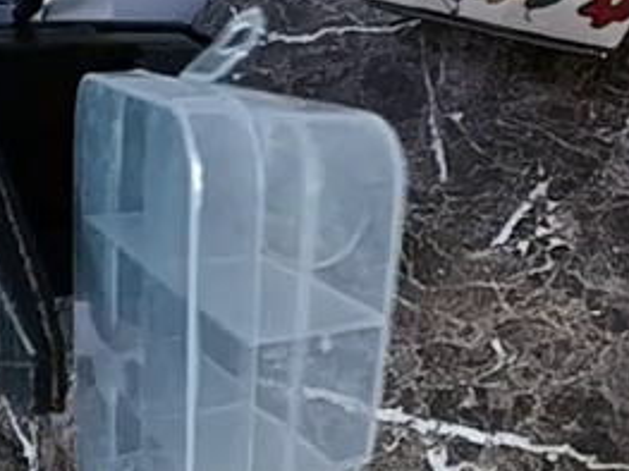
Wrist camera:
- the spot at (446, 118) or the spot at (120, 247) farther away: The spot at (446, 118).
- farther item, the spot at (132, 89) vs the spot at (426, 467): The spot at (426, 467).
- sensor-to-spot at (192, 199) distance: 8.4 cm.
- viewer distance to the spot at (142, 213): 9.9 cm.
- the spot at (132, 89)–the spot at (192, 199) distance: 2.5 cm.
